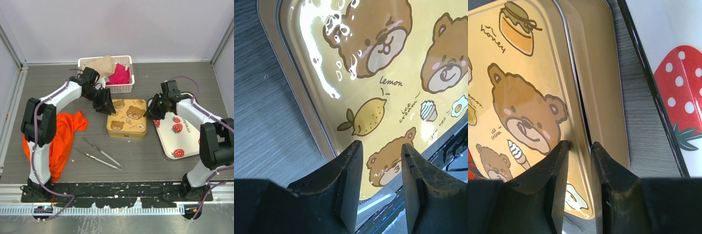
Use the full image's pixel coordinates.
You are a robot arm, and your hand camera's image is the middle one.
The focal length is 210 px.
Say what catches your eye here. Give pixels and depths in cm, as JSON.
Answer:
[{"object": "lid", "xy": [387, 73], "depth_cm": 14.5}]

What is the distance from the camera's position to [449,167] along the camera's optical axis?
54.8 cm

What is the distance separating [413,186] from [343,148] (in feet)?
0.28

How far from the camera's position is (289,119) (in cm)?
19.1

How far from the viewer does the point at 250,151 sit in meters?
0.18

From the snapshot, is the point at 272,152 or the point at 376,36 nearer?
the point at 376,36

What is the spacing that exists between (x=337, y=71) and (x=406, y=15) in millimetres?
57

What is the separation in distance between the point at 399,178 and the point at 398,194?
0.176 ft

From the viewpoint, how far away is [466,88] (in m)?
0.22

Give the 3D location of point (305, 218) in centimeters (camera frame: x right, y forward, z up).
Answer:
(-1.1, 5.3, -2.5)

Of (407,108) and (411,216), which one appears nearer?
(411,216)

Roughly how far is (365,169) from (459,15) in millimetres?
147

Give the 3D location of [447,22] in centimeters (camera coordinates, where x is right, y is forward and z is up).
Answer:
(7.4, 15.2, 7.3)

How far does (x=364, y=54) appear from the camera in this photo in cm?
12.7

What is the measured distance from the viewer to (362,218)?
324 millimetres

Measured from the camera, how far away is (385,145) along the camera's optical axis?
0.18m

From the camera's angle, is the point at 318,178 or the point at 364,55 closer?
the point at 318,178

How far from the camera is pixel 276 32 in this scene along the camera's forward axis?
0.11 meters
